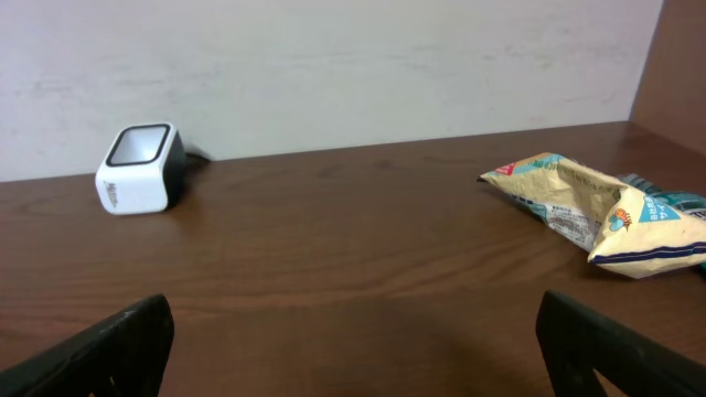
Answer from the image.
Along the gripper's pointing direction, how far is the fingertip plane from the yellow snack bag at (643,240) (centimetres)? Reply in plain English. 16.1 cm along the approach axis.
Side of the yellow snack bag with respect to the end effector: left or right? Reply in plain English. right
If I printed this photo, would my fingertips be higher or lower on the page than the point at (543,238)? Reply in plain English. In the photo, the fingertips appear lower than the point at (543,238).
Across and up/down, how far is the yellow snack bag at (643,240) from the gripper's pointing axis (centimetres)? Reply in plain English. Shift 22.3 cm to the right and 7.1 cm down.
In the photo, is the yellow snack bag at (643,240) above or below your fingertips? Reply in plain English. In the photo, the yellow snack bag at (643,240) is above the fingertips.
